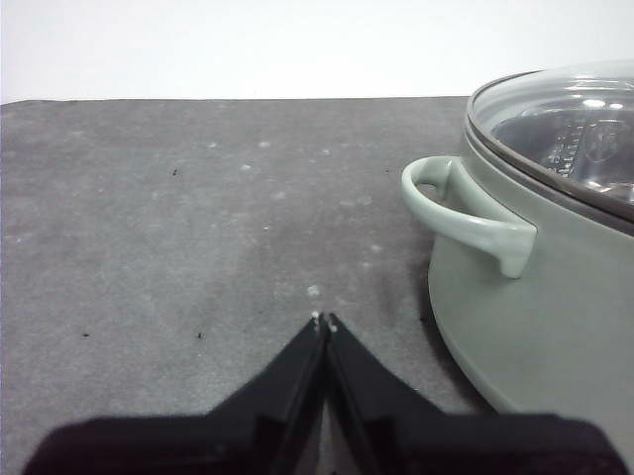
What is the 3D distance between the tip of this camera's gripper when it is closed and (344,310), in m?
0.180

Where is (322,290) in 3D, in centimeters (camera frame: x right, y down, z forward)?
(-0.1, 3.8, 32.8)

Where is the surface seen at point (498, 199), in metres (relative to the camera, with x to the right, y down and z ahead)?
(0.071, -0.016, 0.184)

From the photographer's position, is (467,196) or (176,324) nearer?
(467,196)

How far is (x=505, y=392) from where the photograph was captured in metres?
0.213

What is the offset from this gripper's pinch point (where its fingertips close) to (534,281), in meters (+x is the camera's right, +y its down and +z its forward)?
(0.082, -0.010, 0.044)

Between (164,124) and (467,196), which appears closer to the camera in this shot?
(467,196)

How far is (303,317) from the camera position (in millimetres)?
305

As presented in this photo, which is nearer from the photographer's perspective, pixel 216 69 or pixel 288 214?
pixel 288 214

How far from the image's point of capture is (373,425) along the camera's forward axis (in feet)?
0.224

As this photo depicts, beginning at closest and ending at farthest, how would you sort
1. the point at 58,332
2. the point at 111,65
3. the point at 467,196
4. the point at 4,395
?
1. the point at 467,196
2. the point at 4,395
3. the point at 58,332
4. the point at 111,65

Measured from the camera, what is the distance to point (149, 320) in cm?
30.2

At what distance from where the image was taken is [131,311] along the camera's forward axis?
0.309 meters

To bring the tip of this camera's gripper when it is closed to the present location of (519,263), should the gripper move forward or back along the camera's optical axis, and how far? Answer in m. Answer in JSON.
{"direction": "forward", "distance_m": 0.044}

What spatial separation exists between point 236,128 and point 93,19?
279 mm

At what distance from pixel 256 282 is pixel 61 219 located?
0.209 m

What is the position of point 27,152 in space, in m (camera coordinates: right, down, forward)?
(-0.358, -0.103, 0.544)

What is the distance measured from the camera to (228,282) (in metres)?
0.336

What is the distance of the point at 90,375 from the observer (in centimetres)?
26.4

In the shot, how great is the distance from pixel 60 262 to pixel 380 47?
0.563m

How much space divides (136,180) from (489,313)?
0.398 metres

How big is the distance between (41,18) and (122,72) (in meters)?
0.127

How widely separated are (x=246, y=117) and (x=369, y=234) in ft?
1.147

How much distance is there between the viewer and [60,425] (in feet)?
0.777

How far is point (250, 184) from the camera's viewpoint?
47.3cm

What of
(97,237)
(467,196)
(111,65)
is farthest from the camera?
(111,65)

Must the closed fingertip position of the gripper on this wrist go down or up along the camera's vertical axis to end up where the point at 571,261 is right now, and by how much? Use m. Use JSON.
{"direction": "up", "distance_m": 0.018}
